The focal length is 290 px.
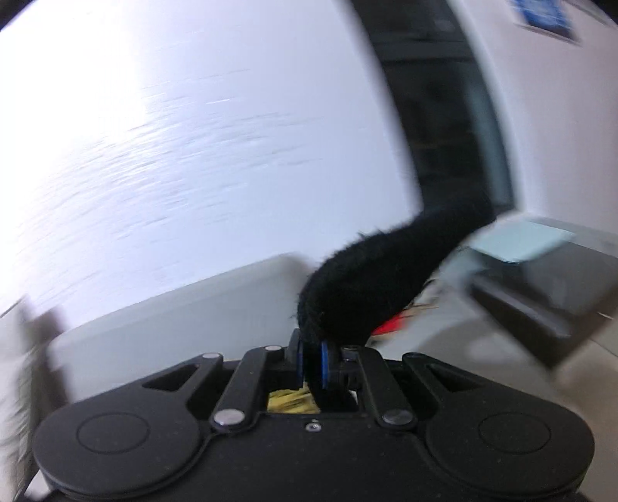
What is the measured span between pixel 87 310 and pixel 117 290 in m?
0.155

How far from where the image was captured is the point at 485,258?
647mm

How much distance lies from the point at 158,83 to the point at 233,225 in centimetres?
45.1

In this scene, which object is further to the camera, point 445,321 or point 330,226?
point 330,226

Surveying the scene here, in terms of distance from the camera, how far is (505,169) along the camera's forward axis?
2.830ft

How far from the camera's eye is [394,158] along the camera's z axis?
0.675 m

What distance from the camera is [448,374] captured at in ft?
0.251

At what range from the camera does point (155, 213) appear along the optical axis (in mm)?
642

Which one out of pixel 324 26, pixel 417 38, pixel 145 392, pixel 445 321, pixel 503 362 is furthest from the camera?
pixel 417 38

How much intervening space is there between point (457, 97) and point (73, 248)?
130.3cm

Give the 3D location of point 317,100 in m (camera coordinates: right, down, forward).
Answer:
(0.002, -0.404, 0.622)

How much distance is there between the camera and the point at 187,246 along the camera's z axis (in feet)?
2.200

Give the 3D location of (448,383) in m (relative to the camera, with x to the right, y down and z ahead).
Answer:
(0.039, 0.035, 0.075)

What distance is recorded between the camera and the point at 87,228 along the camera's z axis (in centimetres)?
62.3

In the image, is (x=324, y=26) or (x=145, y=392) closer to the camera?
(x=145, y=392)

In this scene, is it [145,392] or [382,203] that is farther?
[382,203]

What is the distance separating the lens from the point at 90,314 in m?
0.679

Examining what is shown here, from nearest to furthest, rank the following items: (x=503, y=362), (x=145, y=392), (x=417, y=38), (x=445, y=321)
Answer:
(x=145, y=392), (x=503, y=362), (x=445, y=321), (x=417, y=38)

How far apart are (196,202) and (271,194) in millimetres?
188

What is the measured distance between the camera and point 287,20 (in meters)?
0.556

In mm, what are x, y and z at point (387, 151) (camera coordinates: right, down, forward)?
(176, -289, 669)

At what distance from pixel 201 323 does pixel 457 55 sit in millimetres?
1157

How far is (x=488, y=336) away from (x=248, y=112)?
676 mm
